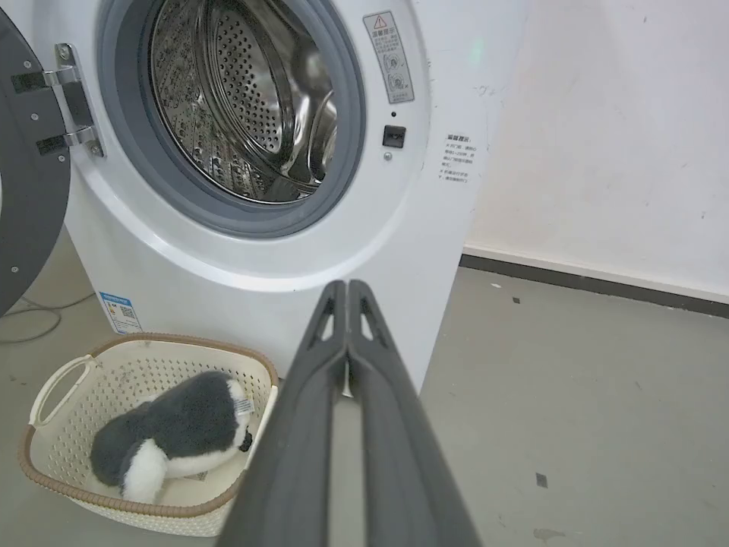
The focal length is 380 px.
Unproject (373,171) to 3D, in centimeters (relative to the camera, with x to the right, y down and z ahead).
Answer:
(0.9, -11.5, 42.1)

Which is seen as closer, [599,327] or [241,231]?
[241,231]

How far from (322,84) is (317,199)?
0.391 meters

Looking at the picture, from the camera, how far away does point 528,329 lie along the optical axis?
87.5 cm

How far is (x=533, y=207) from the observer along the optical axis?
0.894m

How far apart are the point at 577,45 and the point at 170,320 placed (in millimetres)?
902

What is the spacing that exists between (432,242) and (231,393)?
0.357m

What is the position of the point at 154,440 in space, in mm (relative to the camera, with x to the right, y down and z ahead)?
(-280, 223, 473)

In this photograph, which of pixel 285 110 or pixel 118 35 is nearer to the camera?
pixel 118 35

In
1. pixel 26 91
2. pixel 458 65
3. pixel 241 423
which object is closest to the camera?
pixel 458 65

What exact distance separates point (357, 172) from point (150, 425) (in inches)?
17.01

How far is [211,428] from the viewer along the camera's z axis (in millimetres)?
492

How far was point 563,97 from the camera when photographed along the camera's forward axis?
75.1 centimetres

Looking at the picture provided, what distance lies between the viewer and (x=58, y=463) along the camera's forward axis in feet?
1.479

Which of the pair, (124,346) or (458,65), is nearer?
(458,65)

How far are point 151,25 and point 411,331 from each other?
0.507m

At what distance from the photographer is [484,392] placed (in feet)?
2.379

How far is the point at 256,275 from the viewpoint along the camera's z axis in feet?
1.795

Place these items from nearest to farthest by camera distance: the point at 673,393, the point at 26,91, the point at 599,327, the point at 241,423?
1. the point at 26,91
2. the point at 241,423
3. the point at 673,393
4. the point at 599,327

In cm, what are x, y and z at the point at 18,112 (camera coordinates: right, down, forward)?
(-38.9, -18.3, 37.8)

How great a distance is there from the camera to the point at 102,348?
53.0 centimetres

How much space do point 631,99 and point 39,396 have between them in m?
1.099

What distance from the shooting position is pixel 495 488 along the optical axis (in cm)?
58.3
